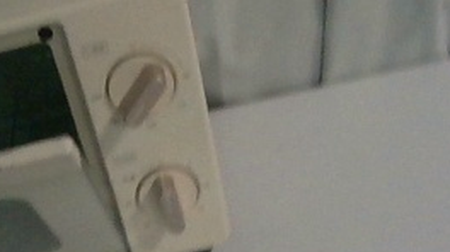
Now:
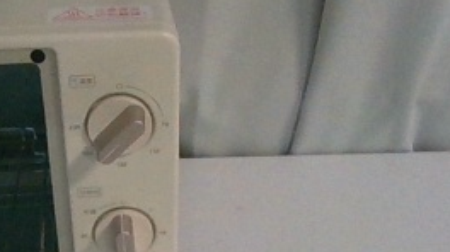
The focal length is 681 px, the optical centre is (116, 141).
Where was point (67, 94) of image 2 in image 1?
[82, 65]
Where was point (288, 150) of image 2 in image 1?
[320, 80]
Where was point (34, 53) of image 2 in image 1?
[41, 32]
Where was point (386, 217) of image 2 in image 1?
[431, 128]
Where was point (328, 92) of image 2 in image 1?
[348, 14]
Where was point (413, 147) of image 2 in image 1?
[447, 51]
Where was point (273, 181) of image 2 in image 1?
[310, 115]
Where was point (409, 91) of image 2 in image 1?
out of view
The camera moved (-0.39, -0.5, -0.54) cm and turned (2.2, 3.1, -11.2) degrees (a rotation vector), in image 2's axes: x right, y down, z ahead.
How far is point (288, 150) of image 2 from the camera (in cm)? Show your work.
Same point in image 1: (320, 80)
Lens distortion: small
Corrected for the turn = (320, 80) rotated by (-2.2, -3.1, 11.2) degrees = (286, 143)
Disparity in y = 143 - 150 = -7 px, too small to triangulate
Estimated depth ~ 59.3 cm
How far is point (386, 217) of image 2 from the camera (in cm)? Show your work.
Same point in image 1: (431, 128)
Lens distortion: small
Corrected for the turn = (431, 128) rotated by (-2.2, -3.1, 11.2) degrees = (382, 211)
Disparity in y = 211 - 217 = -6 px, too small to triangulate
Estimated depth ~ 52.1 cm
